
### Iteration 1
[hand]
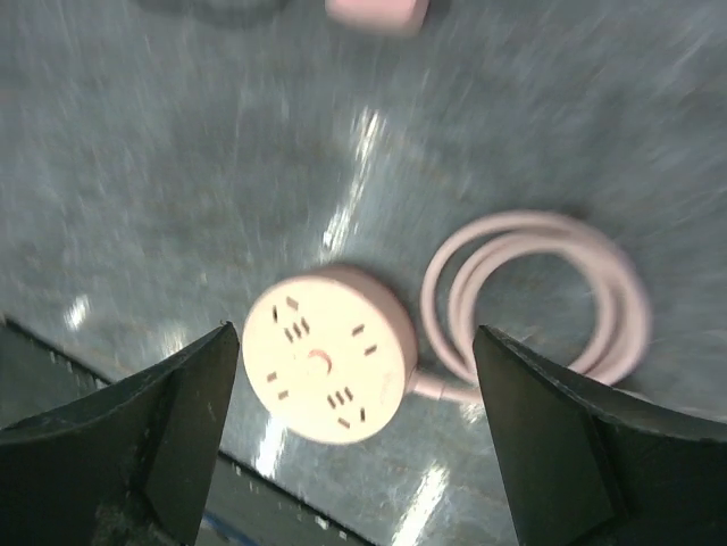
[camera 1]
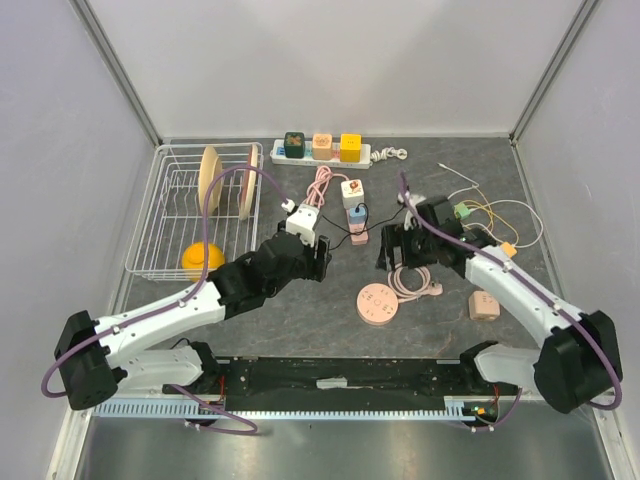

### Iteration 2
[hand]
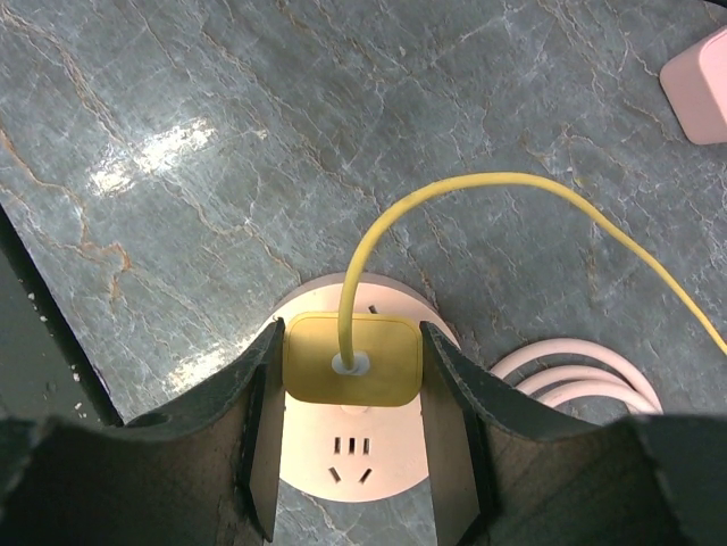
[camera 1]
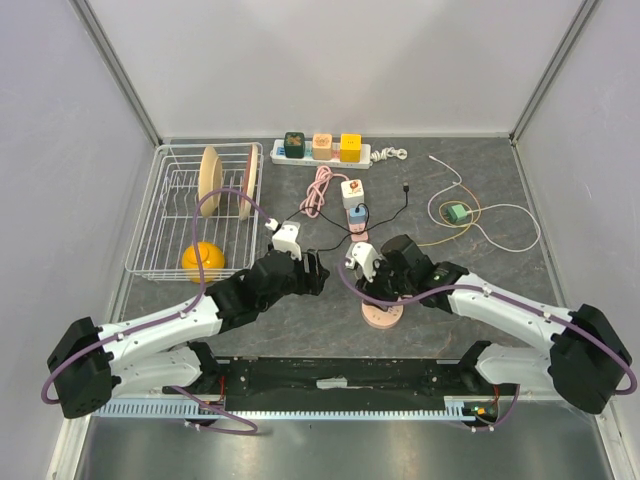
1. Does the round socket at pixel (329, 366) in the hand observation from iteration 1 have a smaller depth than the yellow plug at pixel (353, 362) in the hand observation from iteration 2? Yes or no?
no
